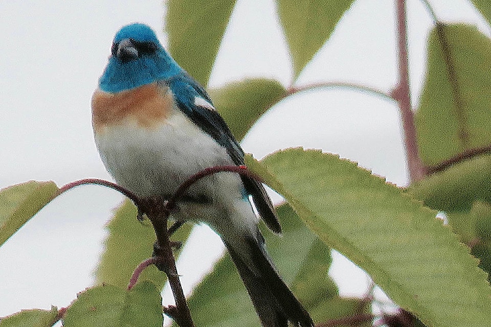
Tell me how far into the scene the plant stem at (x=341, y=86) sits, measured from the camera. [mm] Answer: 443 millimetres
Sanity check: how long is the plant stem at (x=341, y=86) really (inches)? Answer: 1.7 inches
